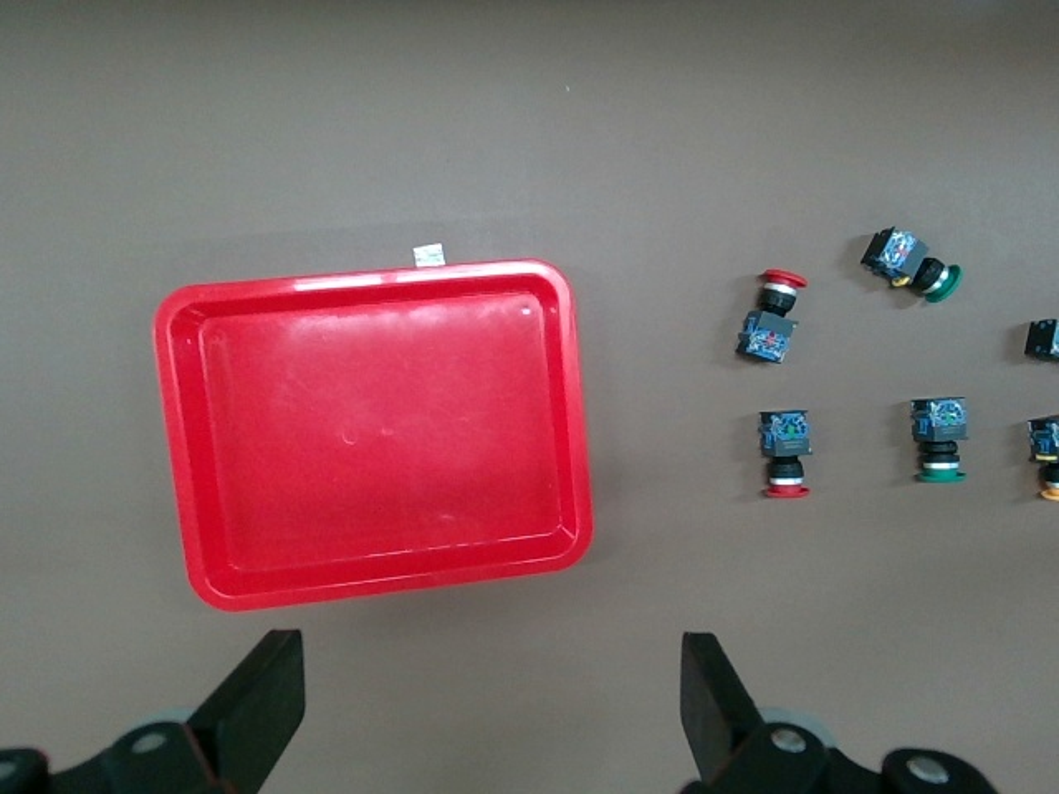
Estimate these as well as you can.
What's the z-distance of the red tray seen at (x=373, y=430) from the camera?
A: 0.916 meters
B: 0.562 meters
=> B
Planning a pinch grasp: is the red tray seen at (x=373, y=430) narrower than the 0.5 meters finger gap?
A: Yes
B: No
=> A
